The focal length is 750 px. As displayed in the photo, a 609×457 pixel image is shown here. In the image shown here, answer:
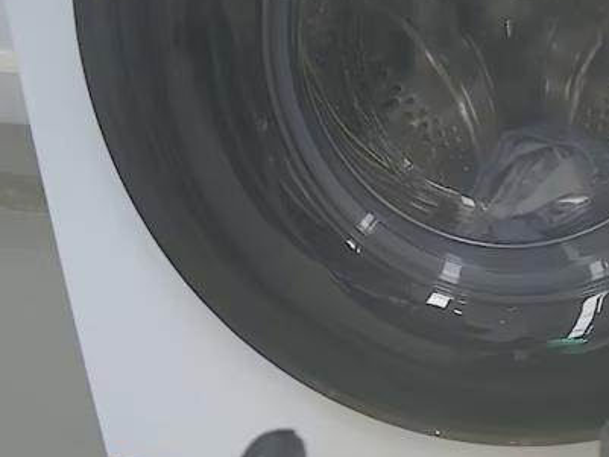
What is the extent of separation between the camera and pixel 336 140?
48.5 centimetres

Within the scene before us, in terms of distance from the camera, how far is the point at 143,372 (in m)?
0.557

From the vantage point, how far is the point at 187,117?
0.445m

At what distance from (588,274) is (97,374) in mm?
355

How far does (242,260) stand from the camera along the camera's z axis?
1.539 feet

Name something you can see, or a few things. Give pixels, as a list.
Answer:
- clothes (533, 184)

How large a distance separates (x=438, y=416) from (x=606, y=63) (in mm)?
249

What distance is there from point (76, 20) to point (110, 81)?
0.034 m

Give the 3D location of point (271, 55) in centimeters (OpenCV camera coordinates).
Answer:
(-1.7, -9.9, 45.5)

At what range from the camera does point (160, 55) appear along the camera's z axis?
0.428 m

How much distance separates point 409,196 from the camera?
19.59 inches

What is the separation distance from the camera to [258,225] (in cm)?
46.3

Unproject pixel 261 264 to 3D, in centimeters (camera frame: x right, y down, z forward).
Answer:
(-2.4, 2.3, 46.8)

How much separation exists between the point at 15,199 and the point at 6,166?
0.171 feet

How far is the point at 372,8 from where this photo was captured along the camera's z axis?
0.465 metres
